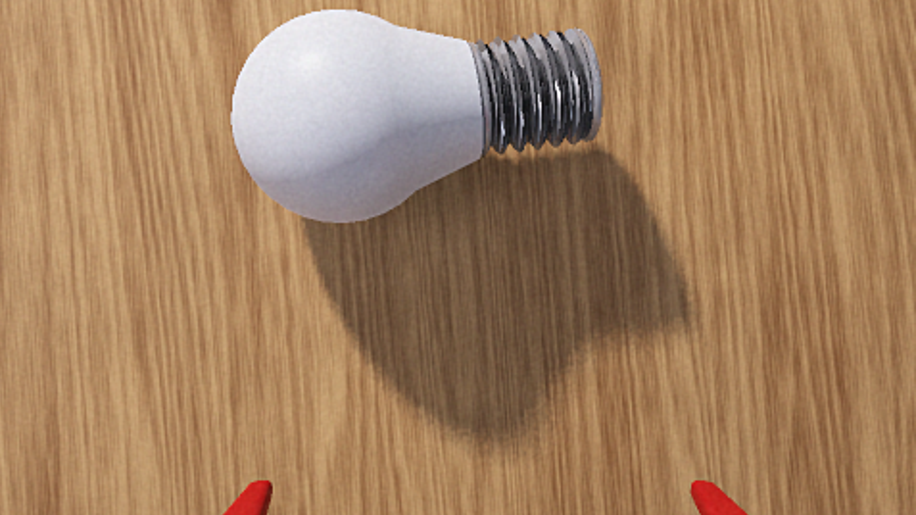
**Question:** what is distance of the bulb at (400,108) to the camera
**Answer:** 6.3 inches.

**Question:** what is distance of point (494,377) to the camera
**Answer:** 7.9 inches.

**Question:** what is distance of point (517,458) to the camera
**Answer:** 7.9 inches.

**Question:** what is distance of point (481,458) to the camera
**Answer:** 7.9 inches.

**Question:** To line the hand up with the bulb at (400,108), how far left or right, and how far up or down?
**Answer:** Left: 0.6 inches, then up: 2.5 inches.

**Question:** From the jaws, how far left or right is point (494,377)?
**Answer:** Right: 0.3 inches.

